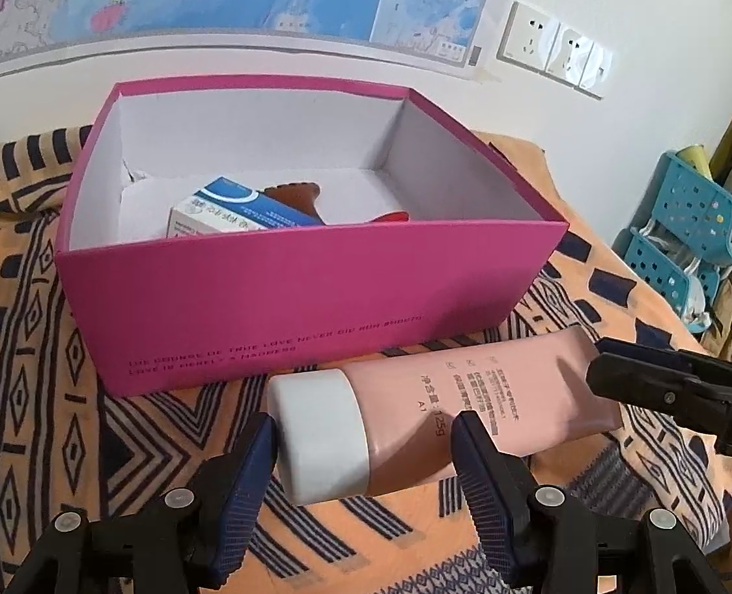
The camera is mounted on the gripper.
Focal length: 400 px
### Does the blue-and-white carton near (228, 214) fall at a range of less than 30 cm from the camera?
yes

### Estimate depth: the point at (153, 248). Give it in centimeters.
13.8 cm

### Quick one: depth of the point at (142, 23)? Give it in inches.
10.6 in

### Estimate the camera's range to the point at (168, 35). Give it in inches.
11.5 in

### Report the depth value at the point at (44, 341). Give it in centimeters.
19.8 cm

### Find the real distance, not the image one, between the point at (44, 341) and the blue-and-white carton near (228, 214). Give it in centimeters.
15.1 cm

